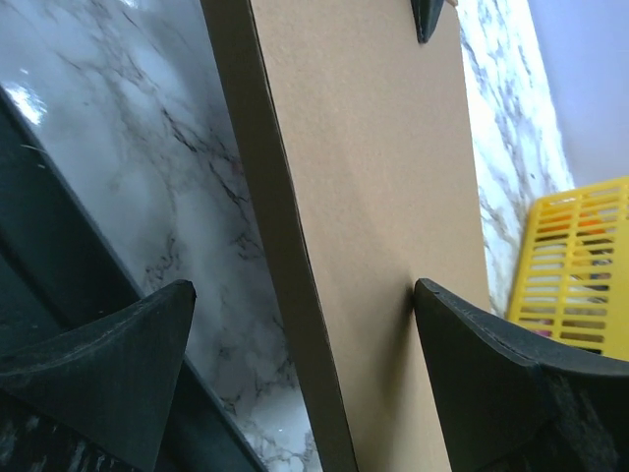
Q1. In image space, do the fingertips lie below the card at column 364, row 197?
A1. yes

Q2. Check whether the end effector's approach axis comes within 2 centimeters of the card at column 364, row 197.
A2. no

